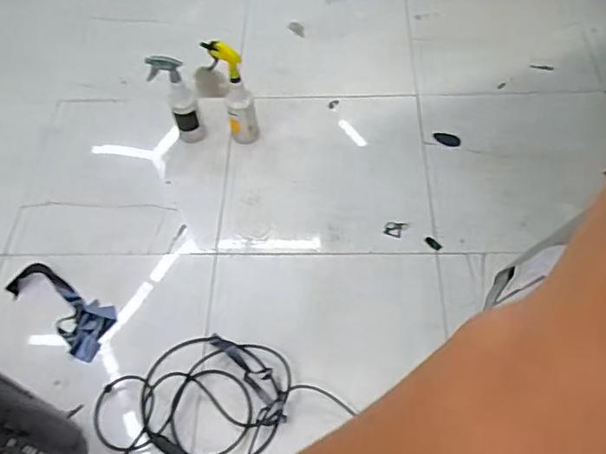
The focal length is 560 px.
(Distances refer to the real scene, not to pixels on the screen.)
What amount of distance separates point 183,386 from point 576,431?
1.265 meters

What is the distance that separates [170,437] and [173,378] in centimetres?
14.2

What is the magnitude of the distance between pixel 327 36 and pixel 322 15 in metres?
0.079

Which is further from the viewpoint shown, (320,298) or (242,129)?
(242,129)

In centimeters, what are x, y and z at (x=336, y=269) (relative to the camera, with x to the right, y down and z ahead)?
(9.6, 11.9, 157.8)

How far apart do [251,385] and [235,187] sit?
0.621 m

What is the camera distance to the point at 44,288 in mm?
1567

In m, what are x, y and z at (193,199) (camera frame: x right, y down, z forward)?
(-0.328, -0.082, 1.673)

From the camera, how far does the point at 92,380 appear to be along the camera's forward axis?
1.574 meters

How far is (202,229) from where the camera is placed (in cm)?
162.0

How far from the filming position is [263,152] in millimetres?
1792

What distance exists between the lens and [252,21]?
205.7 cm

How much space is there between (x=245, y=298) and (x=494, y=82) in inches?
44.00

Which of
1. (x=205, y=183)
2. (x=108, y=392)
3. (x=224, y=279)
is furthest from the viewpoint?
(x=205, y=183)

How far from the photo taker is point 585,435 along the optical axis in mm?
148

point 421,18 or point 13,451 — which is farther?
point 421,18

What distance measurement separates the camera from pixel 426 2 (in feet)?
7.096

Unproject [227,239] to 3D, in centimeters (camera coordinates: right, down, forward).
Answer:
(-21.6, 3.6, 159.8)

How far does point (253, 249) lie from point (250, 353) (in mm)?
316

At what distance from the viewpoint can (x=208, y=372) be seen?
135.2cm

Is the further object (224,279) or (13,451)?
(224,279)

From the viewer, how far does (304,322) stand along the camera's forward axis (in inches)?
60.78

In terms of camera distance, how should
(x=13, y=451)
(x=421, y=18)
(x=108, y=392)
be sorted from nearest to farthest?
1. (x=13, y=451)
2. (x=108, y=392)
3. (x=421, y=18)
